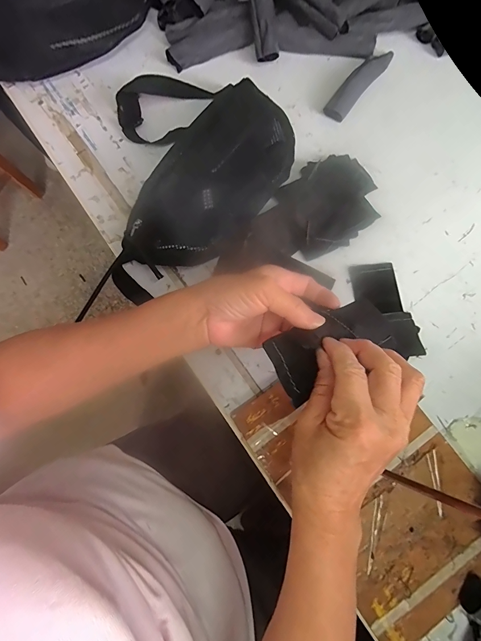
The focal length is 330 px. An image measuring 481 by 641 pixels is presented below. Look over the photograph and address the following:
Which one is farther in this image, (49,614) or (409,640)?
(409,640)

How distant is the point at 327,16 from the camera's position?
1.523ft

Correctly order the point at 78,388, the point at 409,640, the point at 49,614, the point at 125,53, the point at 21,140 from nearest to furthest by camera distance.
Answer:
the point at 49,614 → the point at 78,388 → the point at 409,640 → the point at 125,53 → the point at 21,140

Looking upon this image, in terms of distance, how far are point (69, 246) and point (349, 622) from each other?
137.9cm

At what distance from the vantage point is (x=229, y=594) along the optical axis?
325 millimetres

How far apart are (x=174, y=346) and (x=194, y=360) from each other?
11.4 centimetres

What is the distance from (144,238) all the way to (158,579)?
0.32m

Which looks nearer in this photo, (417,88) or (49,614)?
(49,614)

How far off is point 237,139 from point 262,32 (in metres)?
0.20

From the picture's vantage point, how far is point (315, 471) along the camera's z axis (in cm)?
20.5

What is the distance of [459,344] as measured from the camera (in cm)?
38.9

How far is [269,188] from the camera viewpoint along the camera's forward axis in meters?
0.41

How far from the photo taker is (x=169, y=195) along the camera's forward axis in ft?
1.17

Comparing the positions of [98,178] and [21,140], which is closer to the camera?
[98,178]

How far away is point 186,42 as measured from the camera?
47.4 cm

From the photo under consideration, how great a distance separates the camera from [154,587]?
24.9 cm

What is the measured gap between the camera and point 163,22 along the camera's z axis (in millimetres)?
505

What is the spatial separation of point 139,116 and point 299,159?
0.23 metres

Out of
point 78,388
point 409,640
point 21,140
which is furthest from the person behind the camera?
point 21,140

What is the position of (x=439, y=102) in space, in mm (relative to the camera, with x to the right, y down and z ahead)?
(292, -321, 478)

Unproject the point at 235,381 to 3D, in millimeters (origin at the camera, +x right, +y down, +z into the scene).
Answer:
(-6, 72, 382)

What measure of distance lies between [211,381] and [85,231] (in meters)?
1.16

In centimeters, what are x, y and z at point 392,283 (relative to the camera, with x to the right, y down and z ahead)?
(19.0, -4.6, 40.7)
